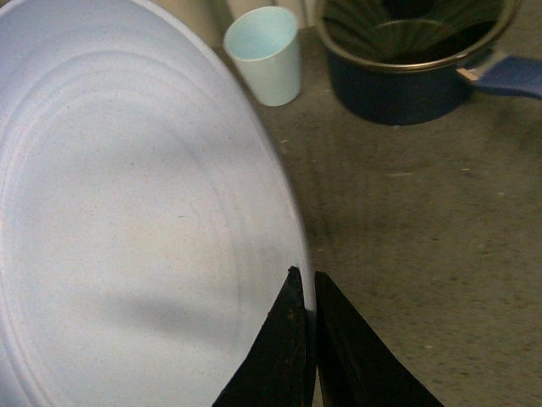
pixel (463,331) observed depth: 25.9 centimetres
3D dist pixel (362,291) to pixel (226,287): 19.6 centimetres
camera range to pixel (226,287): 12.0 centimetres
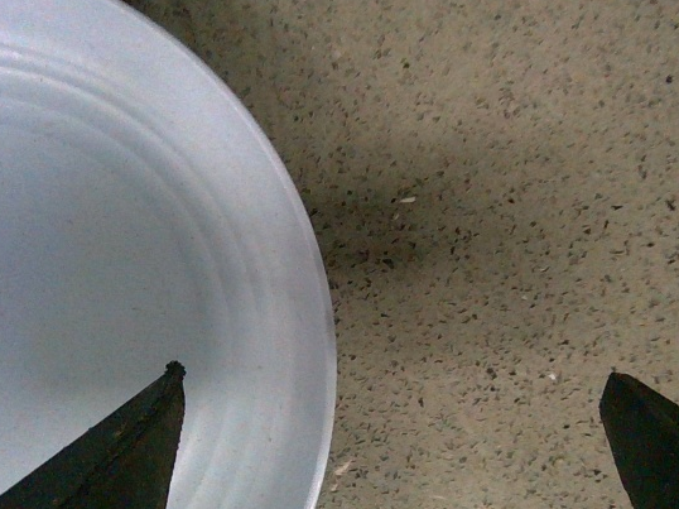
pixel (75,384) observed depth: 14.3 centimetres
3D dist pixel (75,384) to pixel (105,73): 8.9 centimetres
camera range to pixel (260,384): 14.6 centimetres
